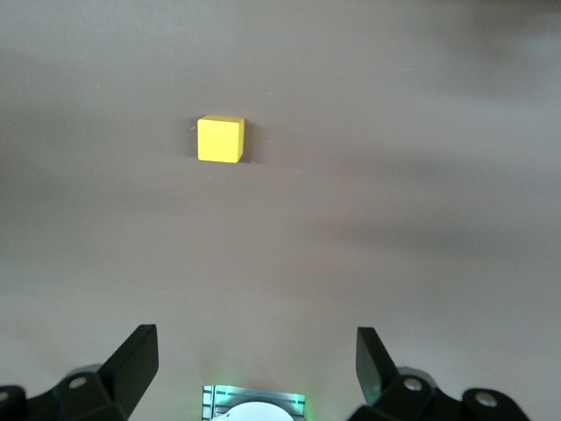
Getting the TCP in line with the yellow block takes 6 cm to the left and 13 cm up.
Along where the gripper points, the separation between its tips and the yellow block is 26 cm.
